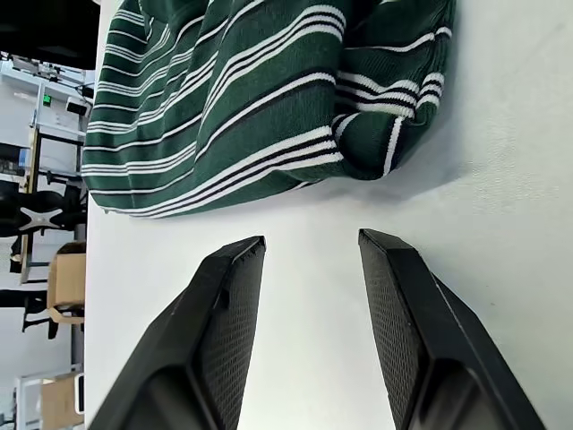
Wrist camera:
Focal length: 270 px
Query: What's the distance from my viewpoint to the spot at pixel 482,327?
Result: Approximately 5.7 cm
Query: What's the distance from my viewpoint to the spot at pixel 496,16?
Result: Approximately 9.0 cm
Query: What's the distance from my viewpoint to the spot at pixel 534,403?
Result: Approximately 7.9 cm
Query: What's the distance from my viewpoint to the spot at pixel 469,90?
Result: Approximately 9.3 cm
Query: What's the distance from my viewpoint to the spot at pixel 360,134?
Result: Approximately 9.2 cm
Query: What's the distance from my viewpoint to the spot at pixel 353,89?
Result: Approximately 10.3 cm
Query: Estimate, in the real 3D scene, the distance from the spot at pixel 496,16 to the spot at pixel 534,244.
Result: Approximately 7.7 cm
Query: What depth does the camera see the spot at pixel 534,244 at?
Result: Approximately 8.2 cm
